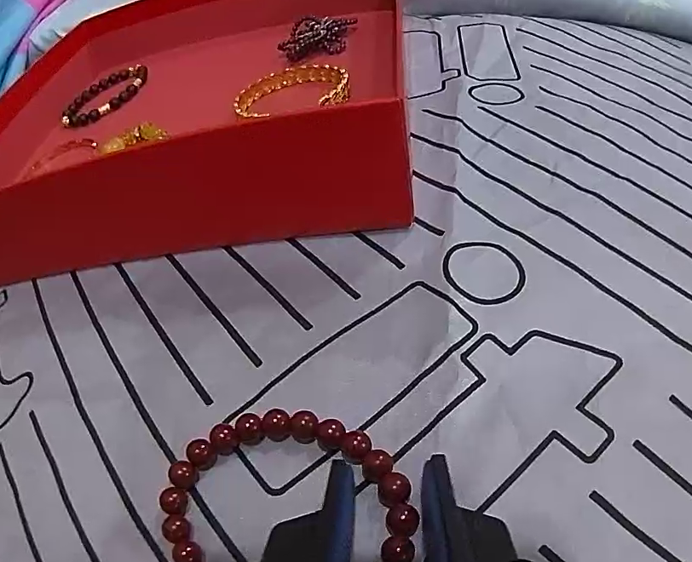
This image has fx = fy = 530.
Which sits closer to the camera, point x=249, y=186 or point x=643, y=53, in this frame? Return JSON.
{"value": "point x=249, y=186"}
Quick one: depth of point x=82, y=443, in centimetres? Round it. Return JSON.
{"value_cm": 15}
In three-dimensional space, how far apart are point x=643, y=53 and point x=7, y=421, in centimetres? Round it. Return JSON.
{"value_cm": 37}
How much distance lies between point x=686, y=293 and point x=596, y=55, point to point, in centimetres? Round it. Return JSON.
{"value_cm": 18}
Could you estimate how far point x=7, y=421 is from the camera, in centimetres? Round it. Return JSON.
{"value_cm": 16}
